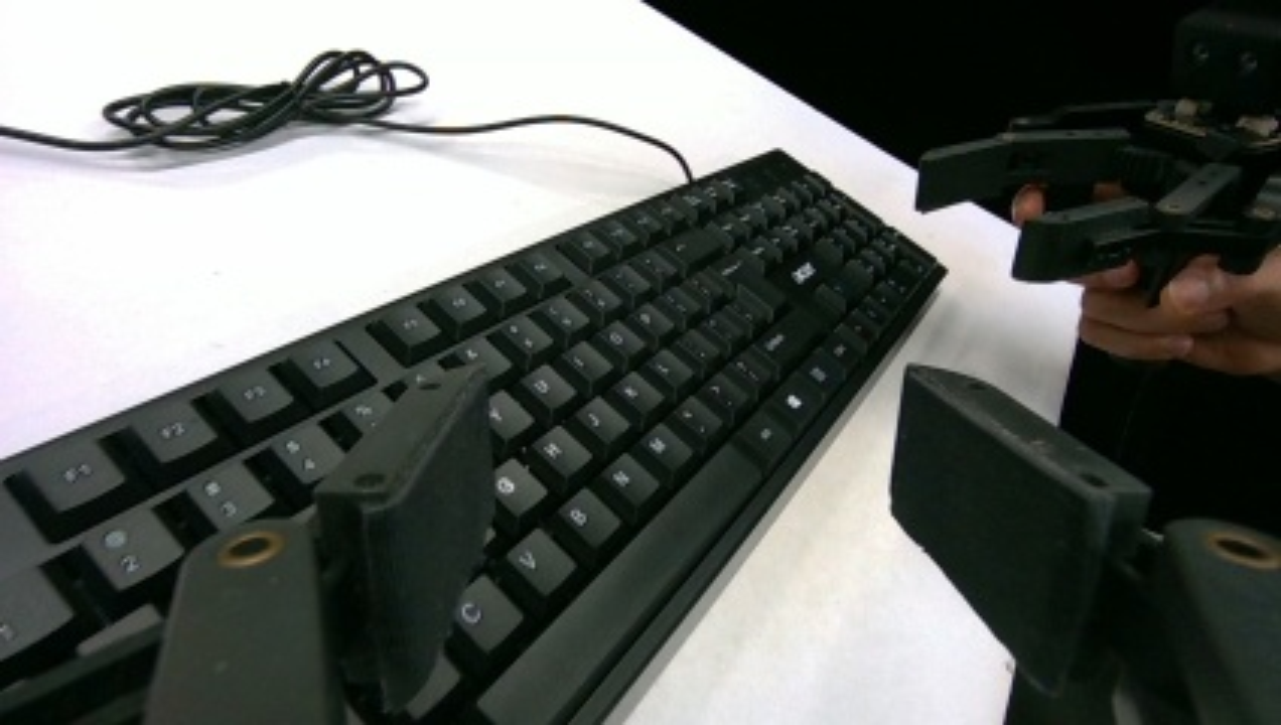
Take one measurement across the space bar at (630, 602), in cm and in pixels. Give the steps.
Real span ~ 1.6 cm
Endpoints: (602, 575), (648, 619)
Span in pixels = sqrt((648 - 602)**2 + (619 - 575)**2) = 64 px
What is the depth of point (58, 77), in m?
0.256
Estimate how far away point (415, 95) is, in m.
0.340
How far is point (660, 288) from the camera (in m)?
0.260
